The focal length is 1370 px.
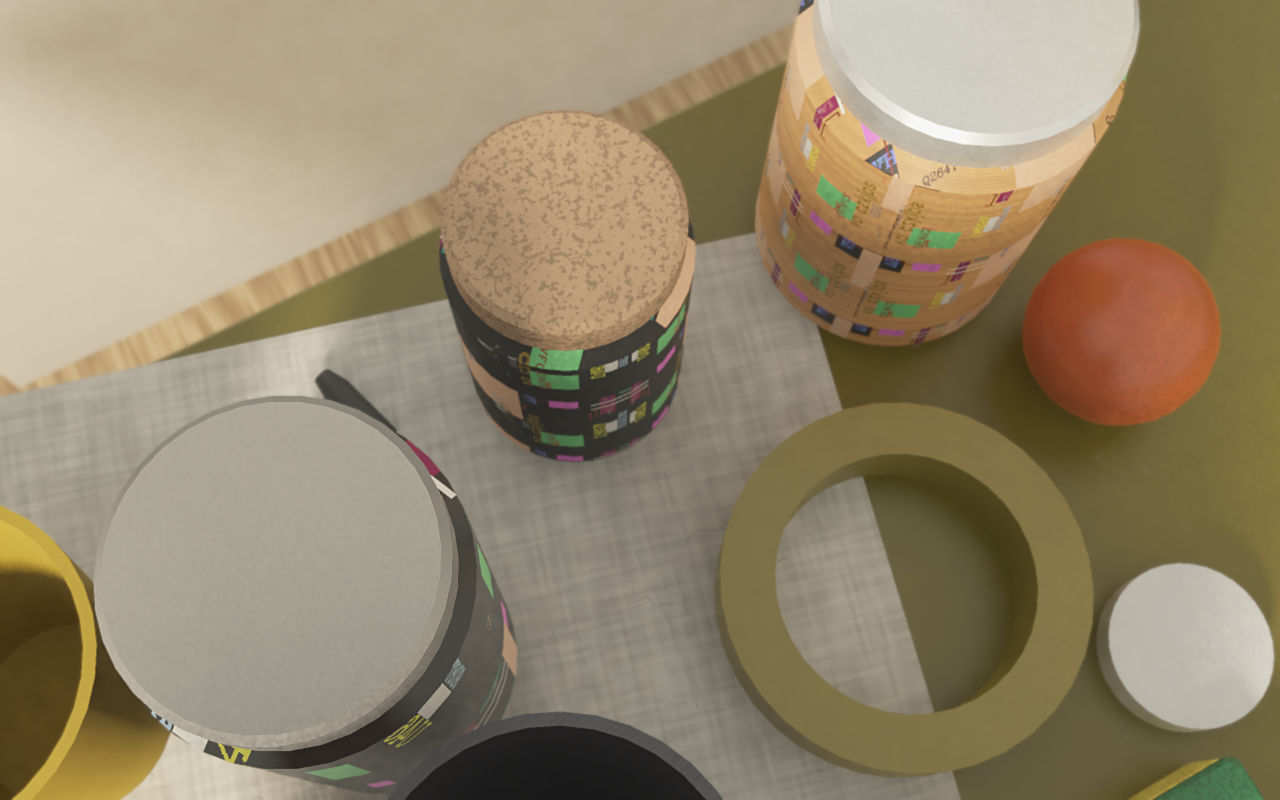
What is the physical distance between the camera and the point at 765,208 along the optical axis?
0.424m

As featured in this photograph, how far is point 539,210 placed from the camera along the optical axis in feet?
1.100

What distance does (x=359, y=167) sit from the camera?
1.096 m

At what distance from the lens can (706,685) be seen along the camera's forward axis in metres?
0.410

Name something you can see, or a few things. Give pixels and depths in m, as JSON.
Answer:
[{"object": "ball", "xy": [1121, 331], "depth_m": 0.390}]

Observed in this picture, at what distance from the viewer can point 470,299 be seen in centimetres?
33.3

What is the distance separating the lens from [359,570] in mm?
269

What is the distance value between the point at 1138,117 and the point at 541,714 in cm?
30.9

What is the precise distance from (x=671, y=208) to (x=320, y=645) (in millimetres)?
137

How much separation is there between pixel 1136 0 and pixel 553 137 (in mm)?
146

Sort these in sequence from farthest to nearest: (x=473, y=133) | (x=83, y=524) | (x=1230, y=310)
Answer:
(x=473, y=133), (x=1230, y=310), (x=83, y=524)

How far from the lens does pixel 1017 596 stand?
416mm

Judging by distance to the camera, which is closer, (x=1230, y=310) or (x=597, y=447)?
(x=597, y=447)

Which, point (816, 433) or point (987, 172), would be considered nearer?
point (987, 172)

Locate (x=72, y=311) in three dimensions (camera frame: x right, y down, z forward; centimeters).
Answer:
(-44.3, -6.9, 107.0)

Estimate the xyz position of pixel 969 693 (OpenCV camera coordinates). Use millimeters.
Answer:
(99, 88, 410)

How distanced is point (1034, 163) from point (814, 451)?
0.368 ft

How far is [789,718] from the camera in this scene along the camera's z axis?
0.383 meters
